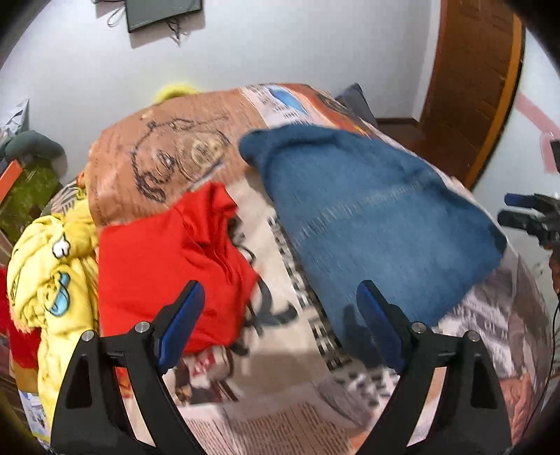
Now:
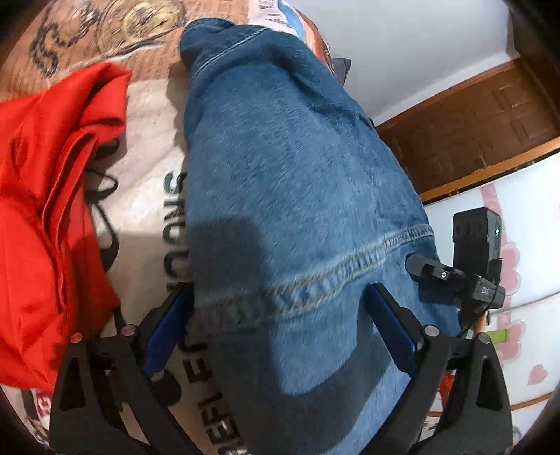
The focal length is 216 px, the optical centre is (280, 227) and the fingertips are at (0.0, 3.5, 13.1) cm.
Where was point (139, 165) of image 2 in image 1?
[251, 223]
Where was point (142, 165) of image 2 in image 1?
[253, 222]
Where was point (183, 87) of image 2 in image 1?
[256, 178]
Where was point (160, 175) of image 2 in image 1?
[264, 221]
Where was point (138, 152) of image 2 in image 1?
[247, 219]
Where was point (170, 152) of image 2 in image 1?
[264, 210]
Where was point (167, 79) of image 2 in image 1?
[244, 178]
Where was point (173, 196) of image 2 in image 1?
[276, 228]
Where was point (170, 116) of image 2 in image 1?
[257, 195]
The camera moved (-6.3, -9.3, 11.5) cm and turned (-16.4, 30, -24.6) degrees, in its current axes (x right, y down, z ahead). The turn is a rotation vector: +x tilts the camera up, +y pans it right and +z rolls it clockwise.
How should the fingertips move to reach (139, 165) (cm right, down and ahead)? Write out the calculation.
Same point in image 1: (251, 223)
Lens distortion: too large to triangulate
Estimated depth: about 11.8 cm
Right of the camera: about -9.5 cm
Down from the camera: about -4.1 cm
Offset = (right, down, depth) - fingertips = (-9.5, -4.1, 11.8) - (0.0, 3.5, 13.1) = (-9.5, -7.6, -1.3) cm
Would the fingertips close on that exact spot? no
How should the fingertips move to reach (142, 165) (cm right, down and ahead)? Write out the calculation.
Same point in image 1: (253, 222)
Lens distortion: too large to triangulate
Estimated depth: about 11.9 cm
Right of the camera: about -9.3 cm
Down from the camera: about -4.1 cm
Offset = (right, down, depth) - fingertips = (-9.3, -4.1, 11.9) - (0.0, 3.5, 13.1) = (-9.3, -7.6, -1.2) cm
Would the fingertips close on that exact spot? no
